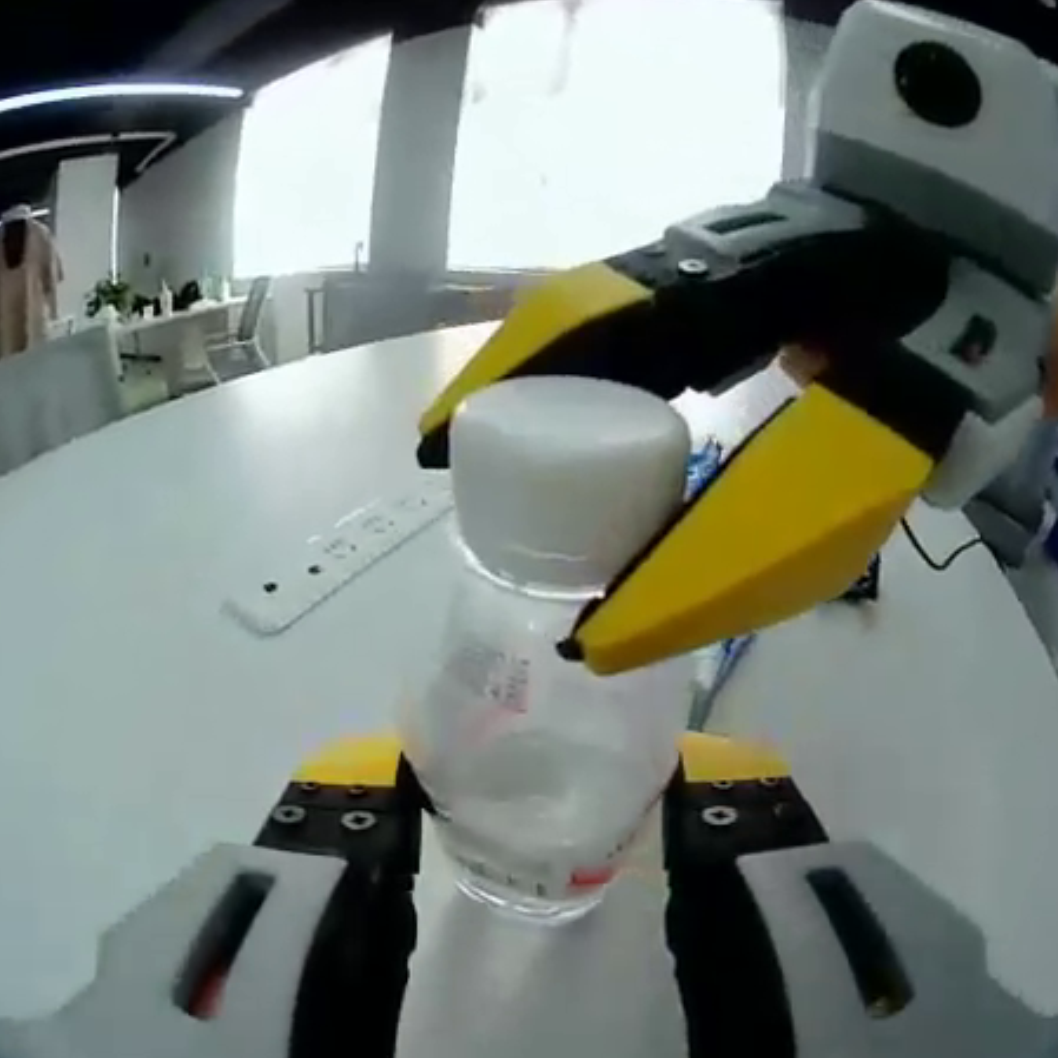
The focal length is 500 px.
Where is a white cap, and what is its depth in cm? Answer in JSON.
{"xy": [571, 455], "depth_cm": 6.0}
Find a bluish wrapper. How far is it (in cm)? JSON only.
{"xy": [717, 658], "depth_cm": 25.5}
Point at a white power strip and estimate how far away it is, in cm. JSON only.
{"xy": [340, 559], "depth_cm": 32.6}
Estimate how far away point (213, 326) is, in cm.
264.9
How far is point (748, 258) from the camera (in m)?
0.09
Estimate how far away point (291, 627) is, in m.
0.26
